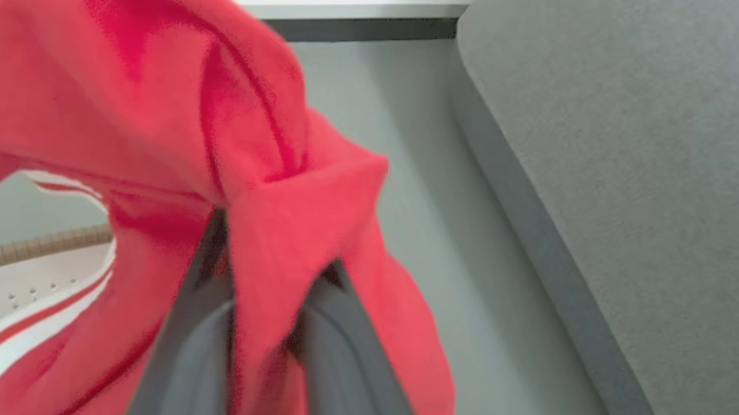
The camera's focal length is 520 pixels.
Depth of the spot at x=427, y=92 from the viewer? 70.3 cm
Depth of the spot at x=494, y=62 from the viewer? 54.3 cm
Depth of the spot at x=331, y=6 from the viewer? 60.9 cm
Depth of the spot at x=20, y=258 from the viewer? 26.4 cm
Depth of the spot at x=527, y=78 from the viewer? 51.2 cm
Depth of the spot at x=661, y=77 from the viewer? 42.0 cm
